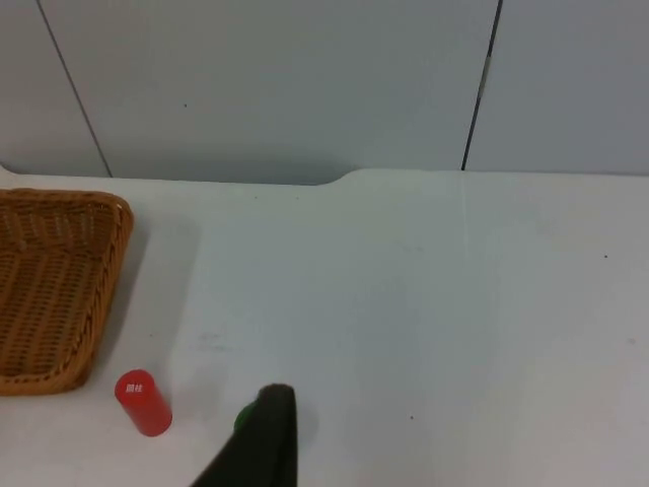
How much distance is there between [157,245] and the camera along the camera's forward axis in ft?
2.090

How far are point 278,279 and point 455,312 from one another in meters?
0.172

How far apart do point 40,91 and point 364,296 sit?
0.394 metres

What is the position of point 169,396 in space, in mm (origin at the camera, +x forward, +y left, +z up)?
(529, 131, -115)

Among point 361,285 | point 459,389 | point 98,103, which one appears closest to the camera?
point 459,389

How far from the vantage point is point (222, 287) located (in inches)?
23.58

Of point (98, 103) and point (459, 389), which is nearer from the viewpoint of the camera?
point (459, 389)

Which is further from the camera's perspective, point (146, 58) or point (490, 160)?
point (490, 160)

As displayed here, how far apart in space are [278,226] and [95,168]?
24.5cm

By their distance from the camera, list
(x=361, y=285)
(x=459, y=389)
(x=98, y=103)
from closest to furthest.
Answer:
(x=459, y=389)
(x=361, y=285)
(x=98, y=103)

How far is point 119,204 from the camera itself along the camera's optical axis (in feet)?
1.894

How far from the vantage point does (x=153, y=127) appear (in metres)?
0.668

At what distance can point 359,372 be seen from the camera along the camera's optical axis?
536mm

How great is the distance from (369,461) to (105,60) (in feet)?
1.456

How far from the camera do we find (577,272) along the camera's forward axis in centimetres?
59.7

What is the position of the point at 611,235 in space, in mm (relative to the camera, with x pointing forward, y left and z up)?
(624, -289, 25)

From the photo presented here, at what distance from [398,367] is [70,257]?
339 millimetres

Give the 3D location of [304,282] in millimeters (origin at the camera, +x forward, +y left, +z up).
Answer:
(600, 18, -21)

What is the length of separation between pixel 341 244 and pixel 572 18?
0.287 metres

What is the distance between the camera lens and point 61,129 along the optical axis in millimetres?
682

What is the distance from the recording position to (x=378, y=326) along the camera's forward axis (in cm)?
56.5

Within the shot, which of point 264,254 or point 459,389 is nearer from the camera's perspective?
point 459,389

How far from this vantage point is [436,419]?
507mm
